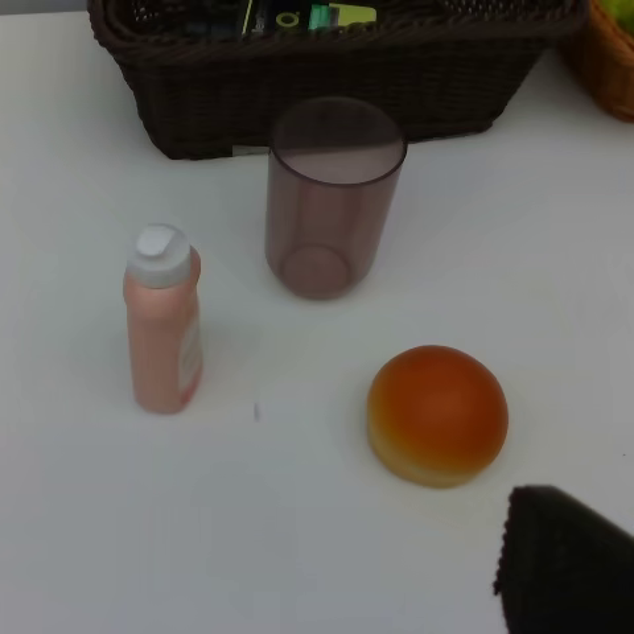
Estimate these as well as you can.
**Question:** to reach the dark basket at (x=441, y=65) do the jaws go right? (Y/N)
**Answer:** Y

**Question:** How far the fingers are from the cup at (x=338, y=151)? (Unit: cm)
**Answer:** 31.5 centimeters

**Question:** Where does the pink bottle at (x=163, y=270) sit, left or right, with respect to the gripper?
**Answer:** Left

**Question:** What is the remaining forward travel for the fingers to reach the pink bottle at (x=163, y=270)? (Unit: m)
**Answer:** 0.212 meters

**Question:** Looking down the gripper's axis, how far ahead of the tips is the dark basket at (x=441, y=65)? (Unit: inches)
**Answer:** 15.8 inches

